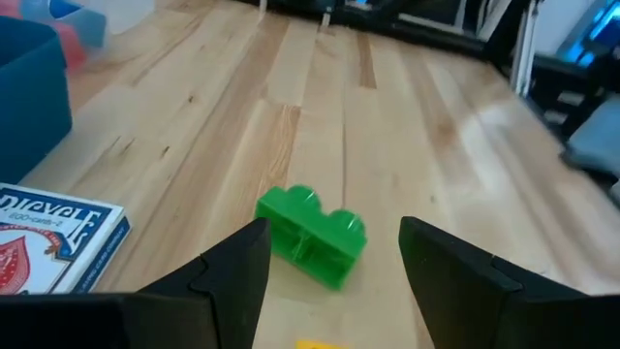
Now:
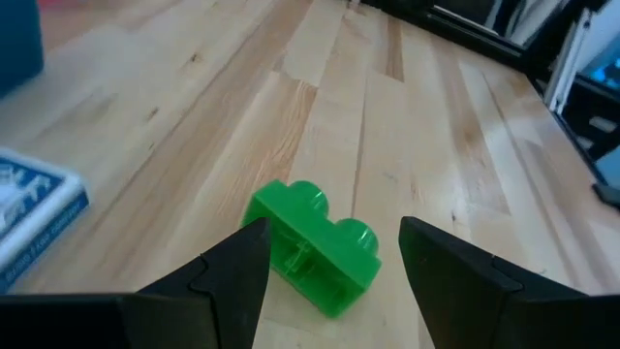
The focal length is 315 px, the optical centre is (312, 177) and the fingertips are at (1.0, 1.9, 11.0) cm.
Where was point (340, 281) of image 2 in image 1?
[338, 260]
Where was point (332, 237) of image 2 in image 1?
[327, 225]
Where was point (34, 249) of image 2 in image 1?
[98, 264]
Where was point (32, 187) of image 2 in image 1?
[88, 220]
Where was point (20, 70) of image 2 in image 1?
[56, 132]
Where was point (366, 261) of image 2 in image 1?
[356, 240]
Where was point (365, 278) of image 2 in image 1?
[356, 252]
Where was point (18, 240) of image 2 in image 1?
[86, 259]
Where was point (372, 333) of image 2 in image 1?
[370, 299]
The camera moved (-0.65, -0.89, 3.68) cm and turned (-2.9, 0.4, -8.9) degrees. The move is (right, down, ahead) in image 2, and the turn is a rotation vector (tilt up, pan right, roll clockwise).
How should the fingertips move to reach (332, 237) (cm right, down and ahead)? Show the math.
Match in image 1: (327, 225)
Lens distortion: small
With the camera's turn undone = (327, 225) rotated by (2.9, -0.4, 8.9) degrees = (318, 210)
Disparity in y = 210 - 237 = -27 px
Pixels from centre = 210 - 177 = 33 px
Depth = (focal length · move down - pixels from centre · move ahead) / disparity = (315 · (-0.89) - 33 · 3.68) / (-27) = (-280.35 - 121.44) / (-27) = -401.79 / (-27) = 14.9 cm
Right of the camera = (x - centre x) · depth / focal length = (332 - 312) · 14.9 / 315 = 0.9 cm
Down from the camera = (y - centre y) · depth / focal length = (237 - 177) · 14.9 / 315 = 2.8 cm
From the fingertips = (right, down, depth) - fingertips = (0.9, 2.8, 14.9) - (1.0, 1.9, 11.0) = (-0.1, 0.9, 3.9) cm
Is that point where the fingertips would close? no
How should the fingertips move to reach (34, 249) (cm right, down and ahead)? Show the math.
Match in image 1: (98, 264)
Lens distortion: small
With the camera's turn undone = (98, 264) rotated by (2.9, -0.4, 8.9) degrees = (87, 214)
Disparity in x = 87 - 34 = 53 px
Pixels from centre = 87 - 312 = -225 px
Depth = (focal length · move right - pixels from centre · move ahead) / disparity = (315 · (-0.65) - (-225) · 3.68) / 53 = (-204.75 - (-828)) / 53 = 623.25 / 53 = 11.8 cm
Right of the camera ≈ -10.6 cm
Down from the camera ≈ 2.7 cm
From the fingertips = (right, down, depth) - fingertips = (-10.6, 2.7, 11.8) - (1.0, 1.9, 11.0) = (-11.6, 0.8, 0.8) cm
Is that point where the fingertips would close? no
